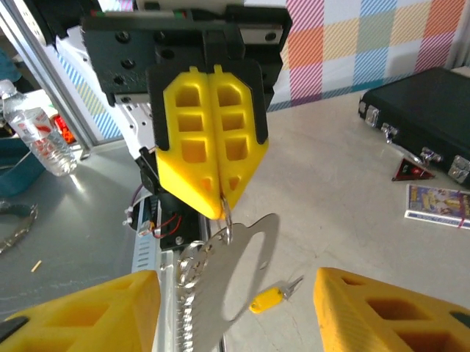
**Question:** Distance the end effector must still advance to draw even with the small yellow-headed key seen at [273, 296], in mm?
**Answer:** 210mm

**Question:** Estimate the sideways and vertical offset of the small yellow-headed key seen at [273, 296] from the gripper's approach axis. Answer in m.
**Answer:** 0.054m to the right, 0.244m down

